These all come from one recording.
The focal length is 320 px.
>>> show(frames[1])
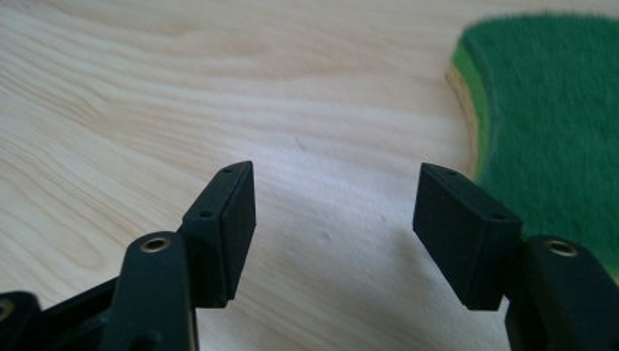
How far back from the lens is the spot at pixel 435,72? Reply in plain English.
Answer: The spot at pixel 435,72 sits 6.0in from the camera.
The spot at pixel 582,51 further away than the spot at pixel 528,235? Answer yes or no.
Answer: yes
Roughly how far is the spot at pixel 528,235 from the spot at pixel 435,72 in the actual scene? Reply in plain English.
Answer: The direct distance between the spot at pixel 528,235 and the spot at pixel 435,72 works out to 3.7in.
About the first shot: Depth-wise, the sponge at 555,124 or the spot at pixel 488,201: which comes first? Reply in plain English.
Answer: From the camera's viewpoint, the closer of the sponge at 555,124 and the spot at pixel 488,201 is the spot at pixel 488,201.
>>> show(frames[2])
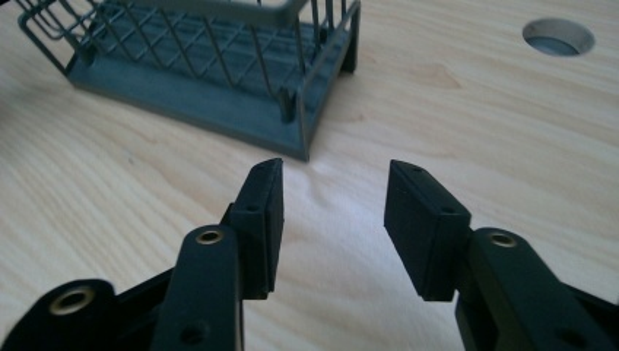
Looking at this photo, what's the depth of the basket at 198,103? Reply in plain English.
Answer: From the lens, the basket at 198,103 is about 9.0in away.
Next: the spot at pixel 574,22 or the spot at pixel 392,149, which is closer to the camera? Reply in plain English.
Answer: In the comparison between the spot at pixel 574,22 and the spot at pixel 392,149, the closer to the camera is the spot at pixel 392,149.
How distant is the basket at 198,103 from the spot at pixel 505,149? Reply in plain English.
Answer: The basket at 198,103 lies at a distance from the spot at pixel 505,149 of about 8.3in.
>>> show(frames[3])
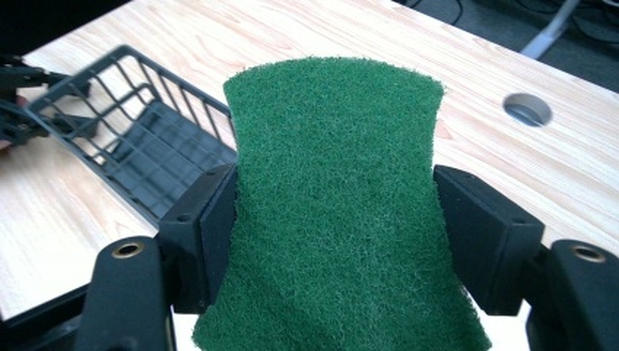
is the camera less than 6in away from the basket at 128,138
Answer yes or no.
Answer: no
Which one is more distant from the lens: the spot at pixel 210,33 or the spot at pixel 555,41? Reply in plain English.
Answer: For the spot at pixel 210,33 versus the spot at pixel 555,41, the deeper object is the spot at pixel 555,41.
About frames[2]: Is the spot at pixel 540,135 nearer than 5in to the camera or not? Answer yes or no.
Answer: no
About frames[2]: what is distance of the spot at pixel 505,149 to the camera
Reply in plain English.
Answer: Looking through the camera, the spot at pixel 505,149 is about 7.9in away.
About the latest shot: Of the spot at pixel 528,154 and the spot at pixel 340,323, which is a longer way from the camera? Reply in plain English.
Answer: Looking at the spot at pixel 528,154 and the spot at pixel 340,323, the one further back is the spot at pixel 528,154.
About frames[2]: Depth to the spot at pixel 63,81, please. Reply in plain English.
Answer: Judging by eye, the spot at pixel 63,81 is 11.1in from the camera.
